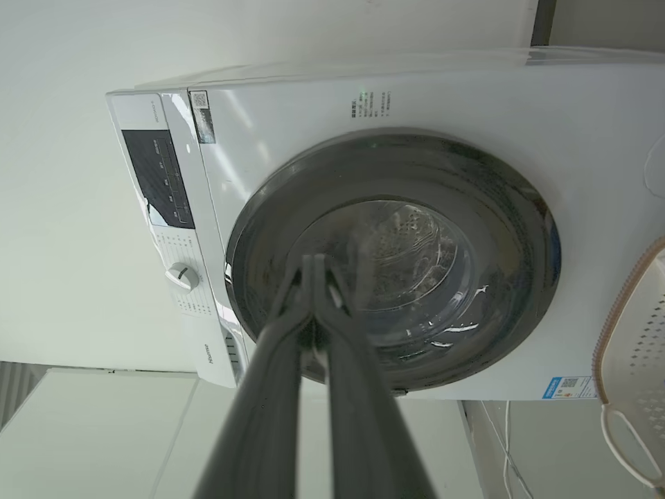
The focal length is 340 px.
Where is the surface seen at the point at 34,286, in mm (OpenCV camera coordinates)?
(-1355, 169, 1439)

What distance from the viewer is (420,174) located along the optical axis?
1.377 ft

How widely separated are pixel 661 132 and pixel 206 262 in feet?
2.13

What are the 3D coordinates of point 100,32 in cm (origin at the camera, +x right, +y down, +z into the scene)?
(-66.6, -62.5, 91.3)

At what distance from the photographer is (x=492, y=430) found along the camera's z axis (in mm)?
1294

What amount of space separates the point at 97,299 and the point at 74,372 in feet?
1.96

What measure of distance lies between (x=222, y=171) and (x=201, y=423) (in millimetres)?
1375

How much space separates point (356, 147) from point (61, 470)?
1.76 meters

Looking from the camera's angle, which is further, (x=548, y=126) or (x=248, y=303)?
(x=248, y=303)

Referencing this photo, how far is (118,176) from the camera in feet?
3.76

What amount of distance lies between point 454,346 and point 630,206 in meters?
0.32

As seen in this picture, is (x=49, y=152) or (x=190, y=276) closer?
(x=190, y=276)

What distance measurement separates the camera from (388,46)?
0.92 m

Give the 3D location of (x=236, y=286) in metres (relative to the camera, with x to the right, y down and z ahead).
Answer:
(-0.149, 0.057, 0.520)

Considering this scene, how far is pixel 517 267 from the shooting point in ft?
1.60

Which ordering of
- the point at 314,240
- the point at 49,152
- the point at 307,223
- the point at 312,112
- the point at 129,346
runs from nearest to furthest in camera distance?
the point at 312,112
the point at 307,223
the point at 314,240
the point at 49,152
the point at 129,346

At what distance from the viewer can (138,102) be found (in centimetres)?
42.5

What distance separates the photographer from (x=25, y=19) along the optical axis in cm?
88.7

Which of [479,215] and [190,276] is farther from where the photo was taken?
[190,276]

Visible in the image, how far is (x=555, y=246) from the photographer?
46.0cm

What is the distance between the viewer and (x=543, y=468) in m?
0.97

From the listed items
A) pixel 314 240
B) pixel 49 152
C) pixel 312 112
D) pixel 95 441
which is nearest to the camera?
pixel 312 112

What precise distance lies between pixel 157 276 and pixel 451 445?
4.423 feet
